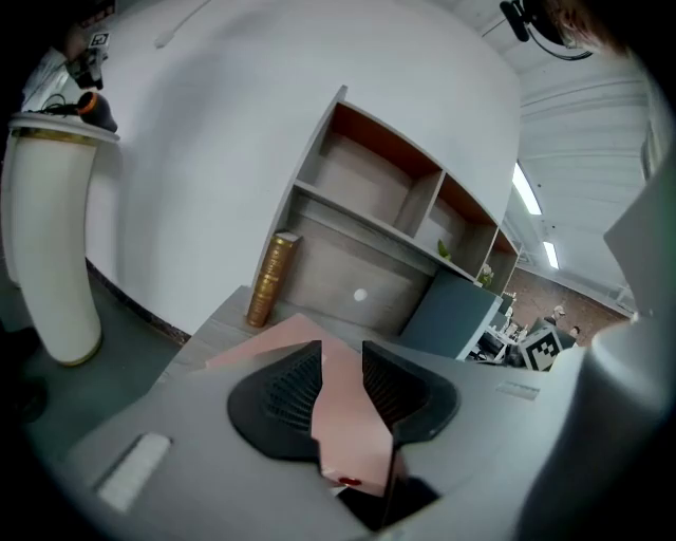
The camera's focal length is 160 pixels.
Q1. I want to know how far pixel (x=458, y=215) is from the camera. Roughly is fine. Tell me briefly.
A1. Relative to the camera, pixel (x=458, y=215) sits at a depth of 0.51 metres.

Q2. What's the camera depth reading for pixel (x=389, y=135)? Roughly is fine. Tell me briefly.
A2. From the lens, pixel (x=389, y=135) is about 0.30 metres away.

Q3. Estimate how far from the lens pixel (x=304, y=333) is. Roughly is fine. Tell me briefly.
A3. Pixel (x=304, y=333) lies at roughly 0.32 metres from the camera.

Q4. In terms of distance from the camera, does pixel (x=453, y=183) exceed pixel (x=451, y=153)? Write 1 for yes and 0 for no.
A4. 0

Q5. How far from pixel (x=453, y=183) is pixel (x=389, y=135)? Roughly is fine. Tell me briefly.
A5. The actual distance between pixel (x=389, y=135) and pixel (x=453, y=183) is close to 0.22 metres.

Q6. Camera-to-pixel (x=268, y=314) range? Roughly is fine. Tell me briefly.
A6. Pixel (x=268, y=314) lies at roughly 0.36 metres from the camera.

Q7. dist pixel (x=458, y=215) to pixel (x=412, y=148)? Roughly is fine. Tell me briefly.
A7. Straight-line distance, pixel (x=458, y=215) to pixel (x=412, y=148): 0.35 metres.

